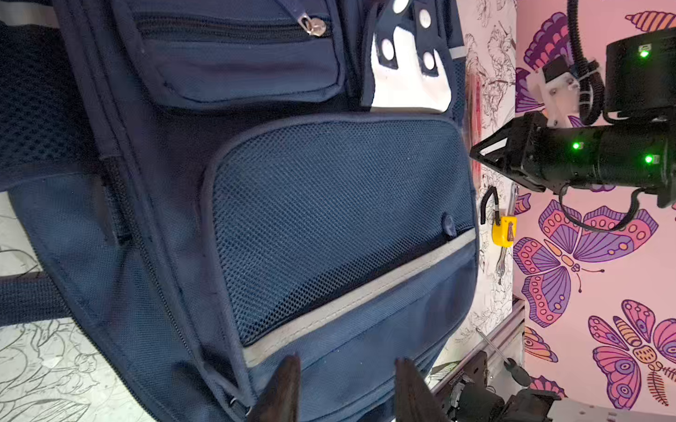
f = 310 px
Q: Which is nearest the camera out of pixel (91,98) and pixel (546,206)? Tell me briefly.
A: Pixel (91,98) is nearer.
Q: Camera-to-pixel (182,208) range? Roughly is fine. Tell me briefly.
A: It's 15 cm away.
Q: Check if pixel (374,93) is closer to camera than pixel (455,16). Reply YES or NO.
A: YES.
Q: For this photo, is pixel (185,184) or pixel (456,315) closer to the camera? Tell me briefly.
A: I'd say pixel (185,184).
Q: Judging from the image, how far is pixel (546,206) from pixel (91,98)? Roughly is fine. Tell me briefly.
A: Around 74 cm, point to point.
